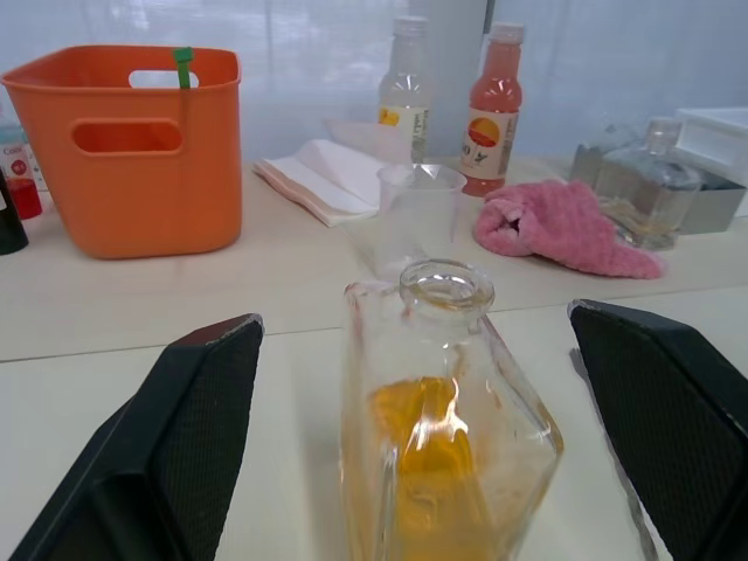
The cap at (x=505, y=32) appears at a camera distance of 20.0 in.
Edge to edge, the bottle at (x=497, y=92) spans 2.1 in.
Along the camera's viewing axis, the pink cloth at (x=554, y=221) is 17.8 in out.
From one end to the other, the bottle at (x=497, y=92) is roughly 7.5 in.
